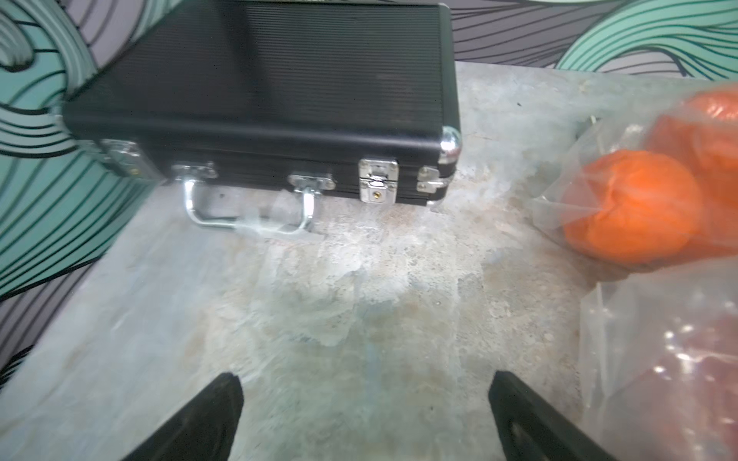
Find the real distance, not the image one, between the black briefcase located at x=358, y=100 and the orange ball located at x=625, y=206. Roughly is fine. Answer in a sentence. That's roughly 175 mm.
